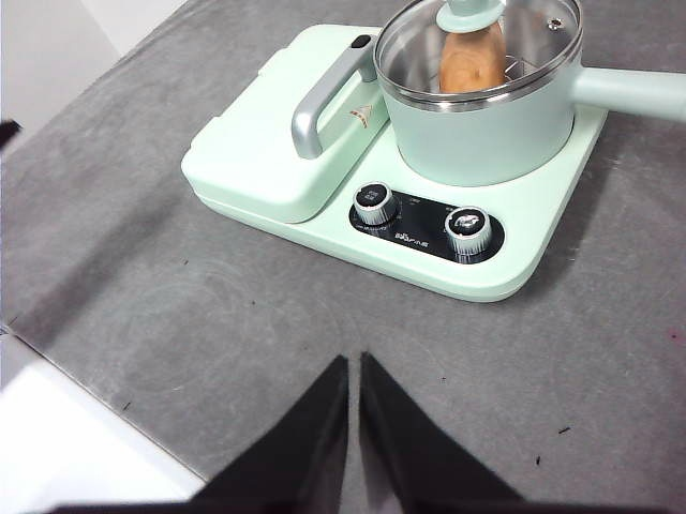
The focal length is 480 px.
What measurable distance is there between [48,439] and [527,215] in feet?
1.506

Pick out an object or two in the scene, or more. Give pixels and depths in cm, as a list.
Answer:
- small steamer (481, 124): 35.1 cm
- curved steel handle (323, 106): 41.6 cm
- grey worktop (162, 312): 49.2 cm
- potato (473, 58): 37.2 cm

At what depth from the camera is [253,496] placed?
0.067 meters

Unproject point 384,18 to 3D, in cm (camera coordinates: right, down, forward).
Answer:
(4.8, -34.9, 71.4)

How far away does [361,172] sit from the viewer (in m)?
0.451

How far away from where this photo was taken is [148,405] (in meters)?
0.431

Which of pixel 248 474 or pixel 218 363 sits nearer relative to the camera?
pixel 248 474

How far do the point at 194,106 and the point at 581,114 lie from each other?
53.3 cm

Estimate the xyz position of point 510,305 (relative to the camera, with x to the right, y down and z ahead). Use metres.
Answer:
(0.128, 0.041, 0.390)

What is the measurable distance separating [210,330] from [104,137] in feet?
1.442

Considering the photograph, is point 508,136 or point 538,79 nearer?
point 538,79

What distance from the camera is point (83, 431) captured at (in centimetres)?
43.3

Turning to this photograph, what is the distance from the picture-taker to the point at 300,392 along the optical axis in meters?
0.397

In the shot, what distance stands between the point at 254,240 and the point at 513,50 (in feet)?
1.009

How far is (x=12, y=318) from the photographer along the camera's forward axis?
549 mm

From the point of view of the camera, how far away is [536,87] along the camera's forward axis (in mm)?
334

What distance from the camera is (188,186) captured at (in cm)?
60.4

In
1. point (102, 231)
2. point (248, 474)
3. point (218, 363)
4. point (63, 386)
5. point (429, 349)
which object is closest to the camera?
point (248, 474)
